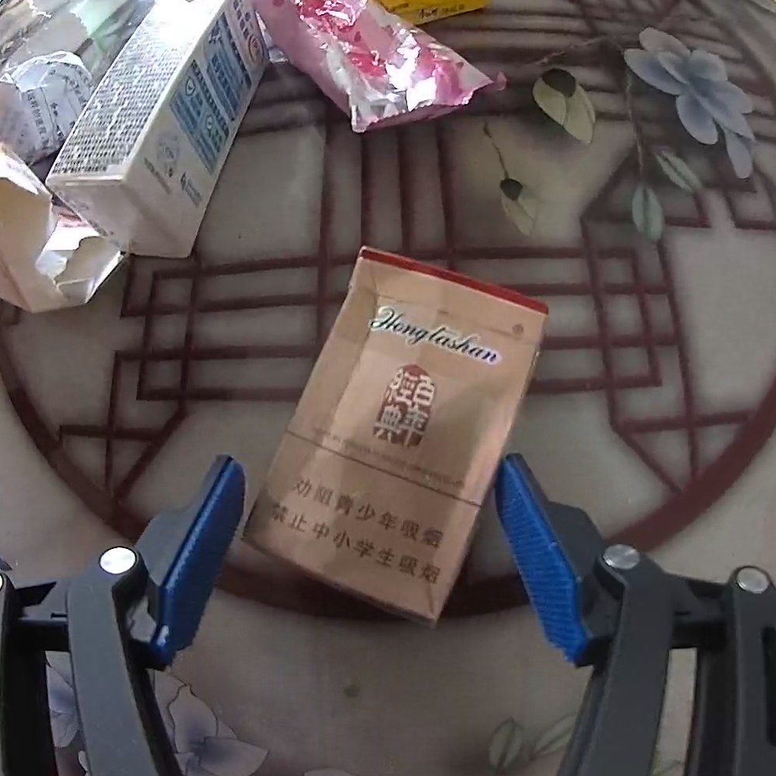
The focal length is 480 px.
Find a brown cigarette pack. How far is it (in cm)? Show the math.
Location: (393, 444)
Endpoints: (304, 391), (495, 468)
Size in the image = sqrt((495 - 304)^2 + (468 - 391)^2) = 206 px
True size ≈ 5.0 cm
Depth = focal length * true size / size in the image = 480 * 5.0 / 206 = 11.7 cm
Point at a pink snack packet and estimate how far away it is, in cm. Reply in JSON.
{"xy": [384, 70], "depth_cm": 15.4}
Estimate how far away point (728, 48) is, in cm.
17.6
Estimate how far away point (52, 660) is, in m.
0.128
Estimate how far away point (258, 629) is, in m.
0.128
